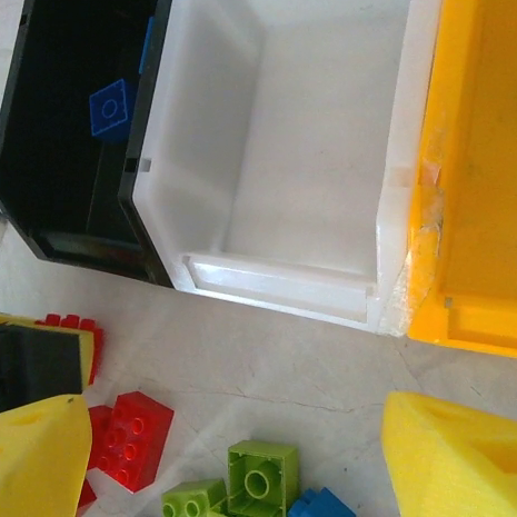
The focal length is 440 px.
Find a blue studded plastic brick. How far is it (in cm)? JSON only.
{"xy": [112, 102], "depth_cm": 29.6}
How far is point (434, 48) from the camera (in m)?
0.148
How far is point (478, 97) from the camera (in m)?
0.205
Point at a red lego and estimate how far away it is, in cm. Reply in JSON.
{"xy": [139, 427], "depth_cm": 25.7}
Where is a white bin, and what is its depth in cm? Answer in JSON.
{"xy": [272, 191], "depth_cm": 25.4}
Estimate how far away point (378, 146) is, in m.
0.230
